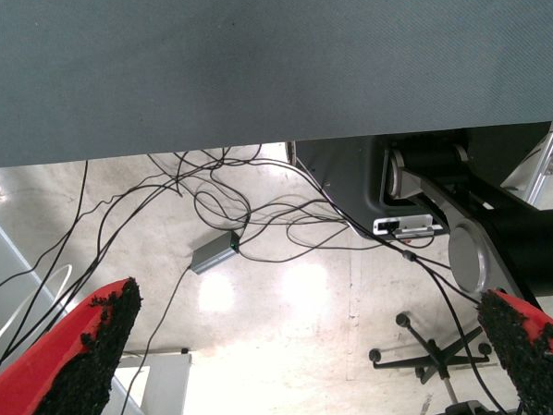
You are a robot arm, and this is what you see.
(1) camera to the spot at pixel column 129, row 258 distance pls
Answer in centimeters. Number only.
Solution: 148.8
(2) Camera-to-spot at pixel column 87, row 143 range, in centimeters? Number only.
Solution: 20.0
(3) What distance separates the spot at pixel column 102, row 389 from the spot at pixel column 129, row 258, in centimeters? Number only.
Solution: 153.1
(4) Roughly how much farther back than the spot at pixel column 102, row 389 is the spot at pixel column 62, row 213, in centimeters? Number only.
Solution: 125.5
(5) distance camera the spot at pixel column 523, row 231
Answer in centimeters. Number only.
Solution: 47.7
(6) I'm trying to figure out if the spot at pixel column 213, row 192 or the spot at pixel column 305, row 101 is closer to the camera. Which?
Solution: spot at pixel column 305, row 101
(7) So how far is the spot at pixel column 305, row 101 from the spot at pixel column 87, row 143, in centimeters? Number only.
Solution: 12.3
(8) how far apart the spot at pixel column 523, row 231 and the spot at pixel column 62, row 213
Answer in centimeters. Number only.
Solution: 141.7
